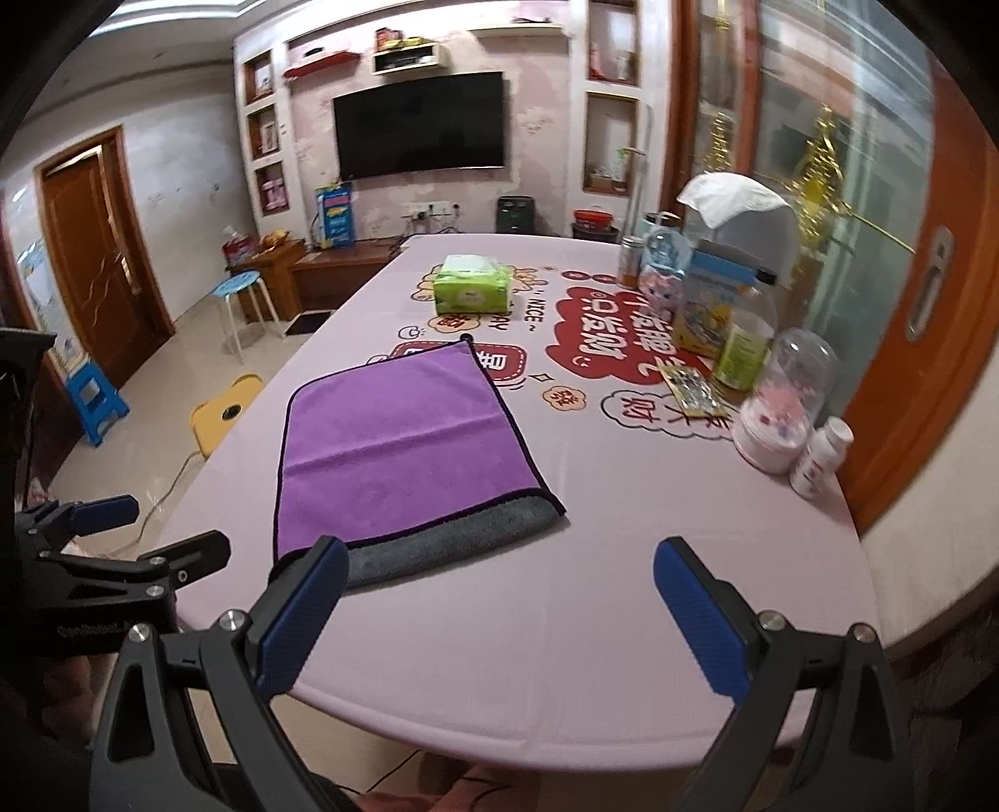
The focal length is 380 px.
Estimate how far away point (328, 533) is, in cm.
35.0
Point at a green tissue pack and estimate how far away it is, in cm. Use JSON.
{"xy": [469, 283], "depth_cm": 63.2}
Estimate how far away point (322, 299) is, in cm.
229.6
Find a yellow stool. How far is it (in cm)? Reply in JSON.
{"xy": [213, 418], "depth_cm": 92.6}
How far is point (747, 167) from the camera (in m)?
0.639
